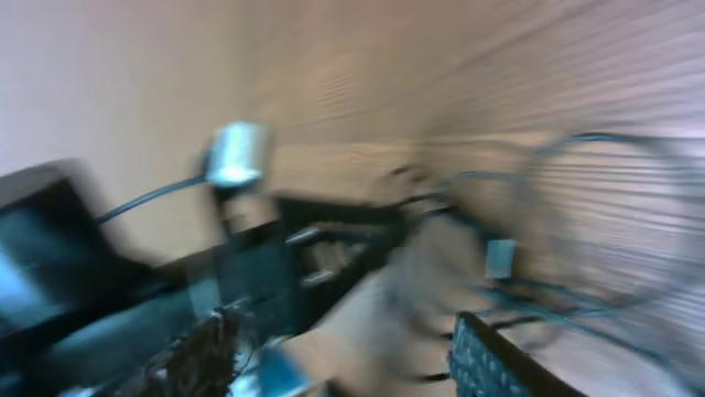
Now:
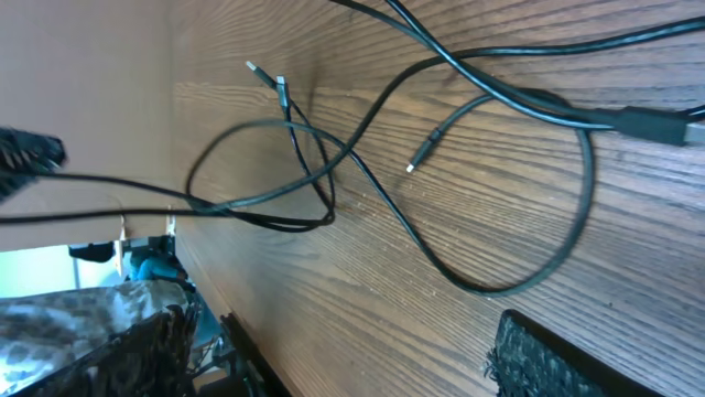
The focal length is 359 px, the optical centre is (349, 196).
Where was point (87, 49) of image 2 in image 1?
[176, 129]
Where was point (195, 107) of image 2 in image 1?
[275, 172]
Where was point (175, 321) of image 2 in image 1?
on the gripper
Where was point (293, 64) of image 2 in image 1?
[395, 119]
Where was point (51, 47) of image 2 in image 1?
[148, 132]
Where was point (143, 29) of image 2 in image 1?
[222, 107]
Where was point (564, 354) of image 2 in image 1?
on the gripper
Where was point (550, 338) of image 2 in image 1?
on the gripper
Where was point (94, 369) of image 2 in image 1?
on the gripper
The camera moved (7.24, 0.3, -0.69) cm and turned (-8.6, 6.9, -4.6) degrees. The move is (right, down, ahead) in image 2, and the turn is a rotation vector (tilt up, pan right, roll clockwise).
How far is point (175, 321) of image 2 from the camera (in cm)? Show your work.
Same point in image 1: it moves with the camera, so can't triangulate
Estimated depth ~ 8.7 cm
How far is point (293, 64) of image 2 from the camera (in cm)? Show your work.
Same point in image 1: (395, 119)
Lens distortion: small
With the camera's turn undone = (395, 119) rotated by (8.6, -6.9, 4.6) degrees = (361, 64)
Parallax in x = 361 - 293 = 68 px
Pixels from centre = 361 - 349 = 12 px
Depth = (focal length * move right - pixels from centre * move ahead) / parallax = (359 * 7.24 - 12 * (-0.69)) / 68 = (2599.16 - (-8.28)) / 68 = 2607.44 / 68 = 38.3 cm
